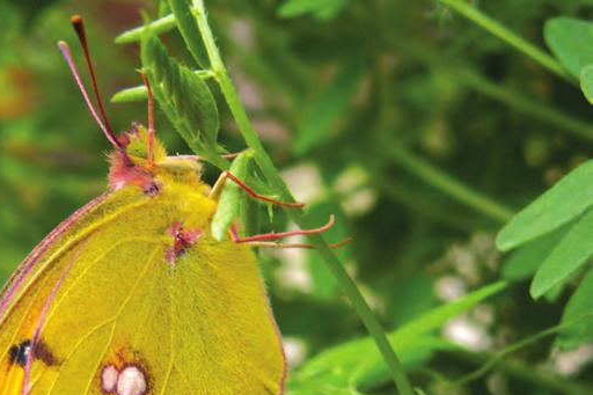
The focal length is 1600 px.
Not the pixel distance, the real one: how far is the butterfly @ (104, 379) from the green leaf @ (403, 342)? 22 millimeters
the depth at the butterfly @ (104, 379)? 115 millimeters
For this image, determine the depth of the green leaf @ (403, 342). 106 millimeters
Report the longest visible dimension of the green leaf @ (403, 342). 15 millimeters
